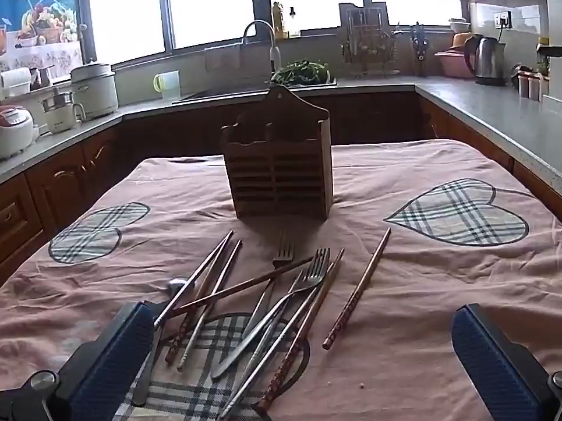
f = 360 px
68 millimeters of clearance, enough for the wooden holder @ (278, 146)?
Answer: no
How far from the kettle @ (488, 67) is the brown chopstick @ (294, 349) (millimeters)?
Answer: 1581 millimeters
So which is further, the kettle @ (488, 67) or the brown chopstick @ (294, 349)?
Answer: the kettle
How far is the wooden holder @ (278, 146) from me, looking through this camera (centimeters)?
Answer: 48.8 centimeters
